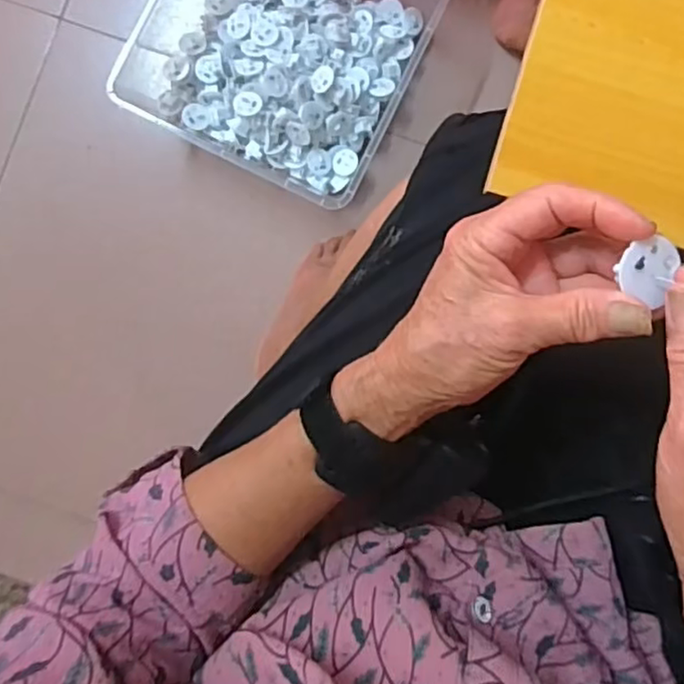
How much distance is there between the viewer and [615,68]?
1.058 feet

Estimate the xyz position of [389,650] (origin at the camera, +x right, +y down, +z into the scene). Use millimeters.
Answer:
(25, 144, 345)

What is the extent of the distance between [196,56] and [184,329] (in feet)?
1.22

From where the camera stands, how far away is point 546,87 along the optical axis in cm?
32.6

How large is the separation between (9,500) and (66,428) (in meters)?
0.12

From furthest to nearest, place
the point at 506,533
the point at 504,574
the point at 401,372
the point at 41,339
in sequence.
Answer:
the point at 41,339 > the point at 506,533 > the point at 504,574 > the point at 401,372

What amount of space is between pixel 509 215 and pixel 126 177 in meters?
0.69

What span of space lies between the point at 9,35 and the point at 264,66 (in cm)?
74.8

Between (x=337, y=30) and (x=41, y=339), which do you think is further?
(x=41, y=339)

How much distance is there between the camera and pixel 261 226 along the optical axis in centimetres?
85.8

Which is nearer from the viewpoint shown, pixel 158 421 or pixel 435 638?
pixel 435 638

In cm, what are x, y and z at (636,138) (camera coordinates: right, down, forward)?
(16.1, -11.2, 32.9)

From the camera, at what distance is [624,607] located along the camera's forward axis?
421 mm

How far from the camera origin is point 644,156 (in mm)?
331

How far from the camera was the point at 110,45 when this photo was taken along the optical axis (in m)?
0.80

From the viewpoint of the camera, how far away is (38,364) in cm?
94.1

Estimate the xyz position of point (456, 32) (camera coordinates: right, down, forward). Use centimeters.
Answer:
(15.2, -41.2, 79.0)

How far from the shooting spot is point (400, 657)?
34.2cm

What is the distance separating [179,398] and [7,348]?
0.24 m

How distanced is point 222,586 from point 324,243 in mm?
529

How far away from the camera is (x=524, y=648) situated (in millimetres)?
391

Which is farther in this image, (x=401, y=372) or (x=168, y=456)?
(x=168, y=456)

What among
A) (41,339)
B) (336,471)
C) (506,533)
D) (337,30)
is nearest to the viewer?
(336,471)
